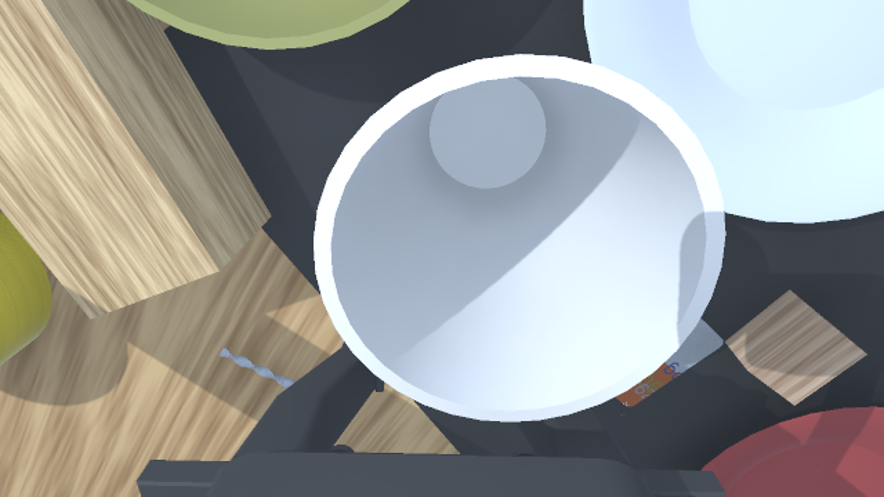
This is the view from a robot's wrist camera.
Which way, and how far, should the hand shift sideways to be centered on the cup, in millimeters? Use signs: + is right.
+26
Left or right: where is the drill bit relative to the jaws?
left
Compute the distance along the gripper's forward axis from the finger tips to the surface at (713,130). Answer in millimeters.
35
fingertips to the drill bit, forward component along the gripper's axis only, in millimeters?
53
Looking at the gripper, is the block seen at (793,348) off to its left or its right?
right
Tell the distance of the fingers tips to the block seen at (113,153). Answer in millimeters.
110
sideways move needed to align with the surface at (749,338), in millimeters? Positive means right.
+133
